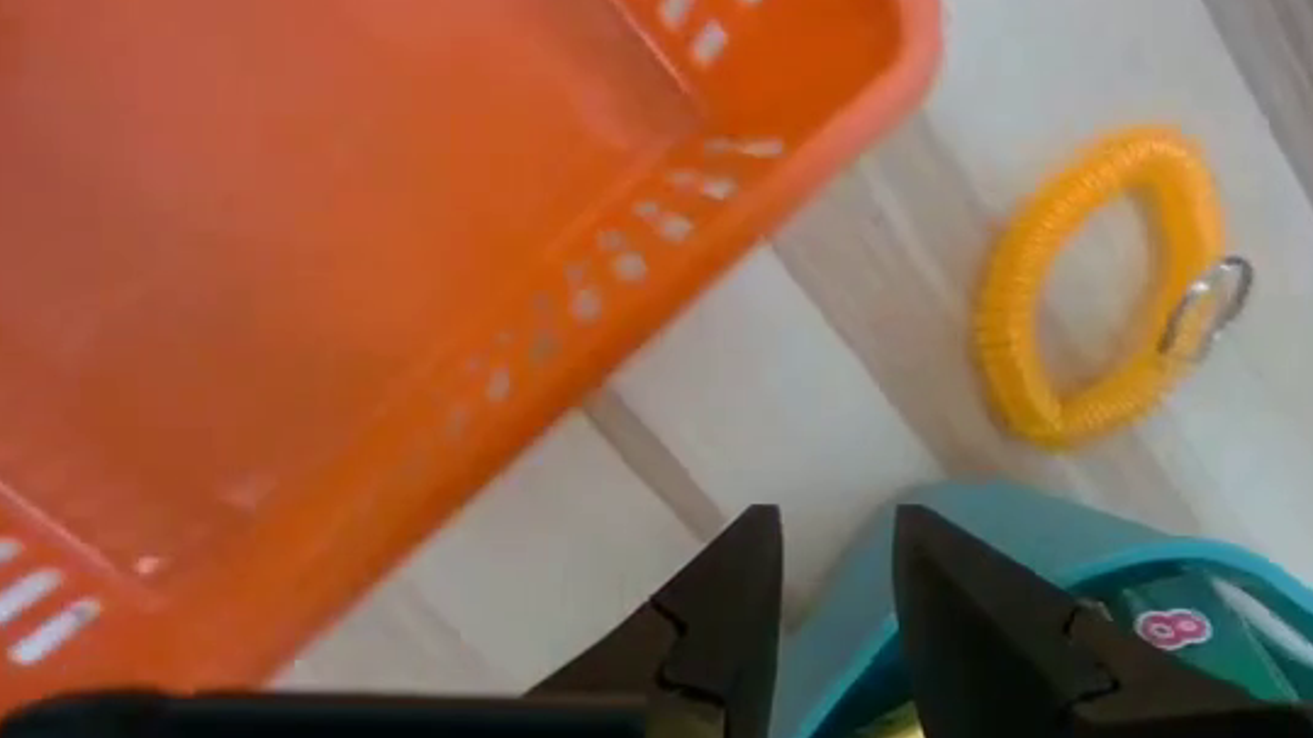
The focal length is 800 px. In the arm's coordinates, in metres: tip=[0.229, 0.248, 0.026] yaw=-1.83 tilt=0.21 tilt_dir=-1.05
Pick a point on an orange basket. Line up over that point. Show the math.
Orange basket: pixel (376, 179)
Spot straight below the gripper: (789, 455)
Offset right in the image ~ -0.067 m
Offset up in the image ~ 0.050 m
Image right, in the arm's axes = (cos(yaw), sin(yaw)) = (cos(-1.83), sin(-1.83)) = (-0.256, -0.967)
Image up, in the arm's axes = (-sin(yaw), cos(yaw)) = (0.967, -0.256)
Move = offset right * image right + offset up * image up = -0.067 * (-0.256, -0.967) + 0.050 * (0.967, -0.256) = (0.066, 0.052) m
Goal = tip + move = (0.229, 0.248) + (0.066, 0.052) = (0.295, 0.300) m
Distance to move = sqrt(0.066**2 + 0.052**2) = 0.084 m
Lined up before the move (within 0.02 m)? 0.084 >= 0.02, so no
